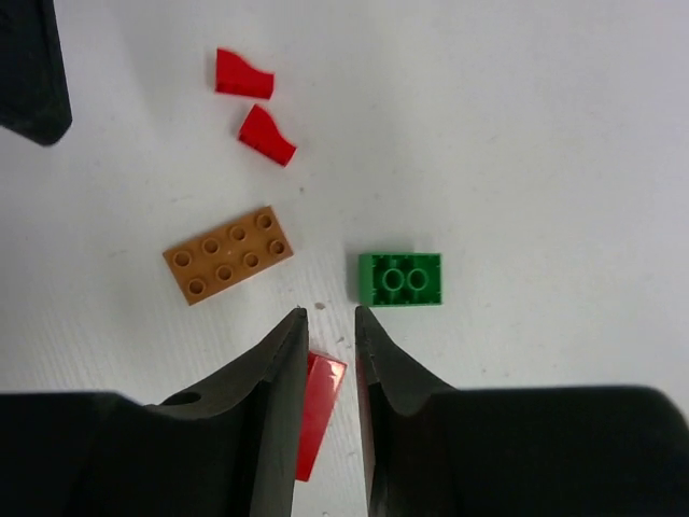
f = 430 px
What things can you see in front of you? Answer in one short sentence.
I see a brown studded brick, a green brick, two small curved red pieces, a longer red piece and part of a black object on a white surface.
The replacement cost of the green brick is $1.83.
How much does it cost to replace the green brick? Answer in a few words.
$1.83
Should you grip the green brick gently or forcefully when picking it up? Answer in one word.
Gently
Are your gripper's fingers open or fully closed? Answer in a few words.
Slightly open, with a gap.
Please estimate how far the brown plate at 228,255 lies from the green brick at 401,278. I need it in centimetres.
9.9
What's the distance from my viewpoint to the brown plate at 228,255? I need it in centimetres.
23.1
